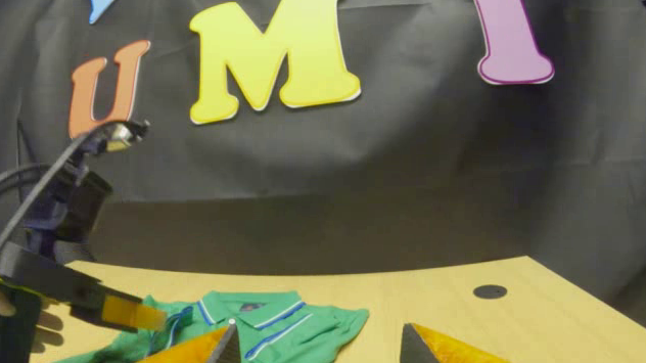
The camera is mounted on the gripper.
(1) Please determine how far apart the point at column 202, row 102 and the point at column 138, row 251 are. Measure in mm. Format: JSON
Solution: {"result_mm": 402}
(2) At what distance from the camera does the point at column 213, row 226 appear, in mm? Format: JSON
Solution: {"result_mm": 608}
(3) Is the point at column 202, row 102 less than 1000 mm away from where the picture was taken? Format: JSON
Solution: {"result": true}
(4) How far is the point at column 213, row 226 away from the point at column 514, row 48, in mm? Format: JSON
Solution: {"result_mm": 671}
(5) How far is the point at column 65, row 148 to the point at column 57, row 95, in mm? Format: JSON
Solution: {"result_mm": 221}
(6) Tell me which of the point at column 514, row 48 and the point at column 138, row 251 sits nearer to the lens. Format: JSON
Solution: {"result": "point at column 514, row 48"}
